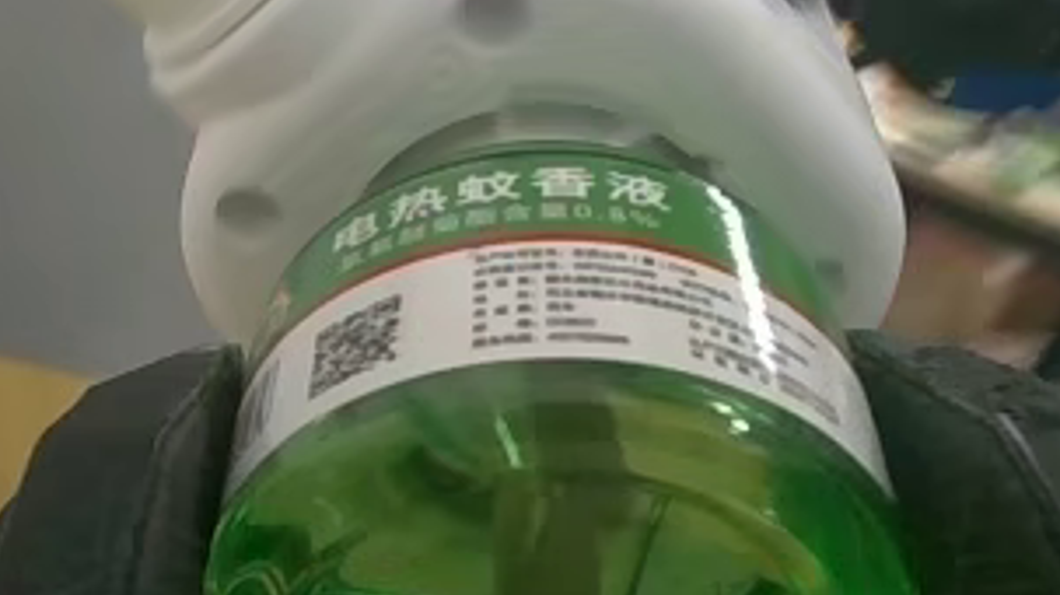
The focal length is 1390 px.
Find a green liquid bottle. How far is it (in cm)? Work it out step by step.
Position in the image: (547, 523)
Edges: (225, 495), (893, 495)
Apparent size = 893 − 225 = 668 px
Physical size ≈ 3.7 cm
Distance from the camera = focal length × physical size / apparent size = 1390 × 3.7 / 668 = 7.7 cm
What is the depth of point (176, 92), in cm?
10.1
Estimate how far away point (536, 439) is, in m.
0.079
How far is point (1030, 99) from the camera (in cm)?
31.9
